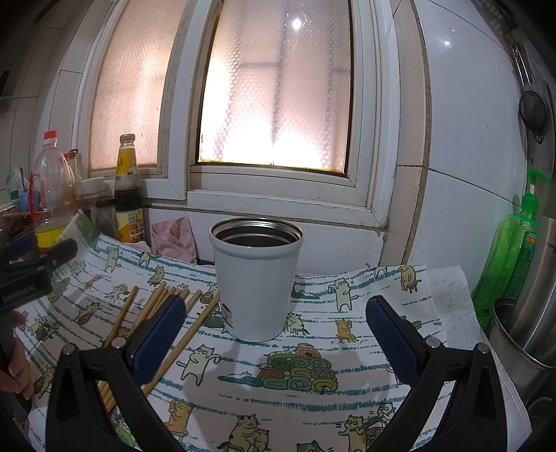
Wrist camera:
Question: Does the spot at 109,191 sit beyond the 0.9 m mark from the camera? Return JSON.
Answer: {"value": false}

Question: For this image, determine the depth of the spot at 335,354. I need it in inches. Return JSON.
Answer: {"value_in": 7.8}

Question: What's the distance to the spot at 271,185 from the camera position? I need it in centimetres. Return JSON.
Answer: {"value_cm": 40.6}

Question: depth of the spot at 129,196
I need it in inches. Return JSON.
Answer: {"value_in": 12.8}

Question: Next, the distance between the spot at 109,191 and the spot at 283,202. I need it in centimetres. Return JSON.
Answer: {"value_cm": 41.4}

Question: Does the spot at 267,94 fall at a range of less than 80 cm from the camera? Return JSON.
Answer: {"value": true}

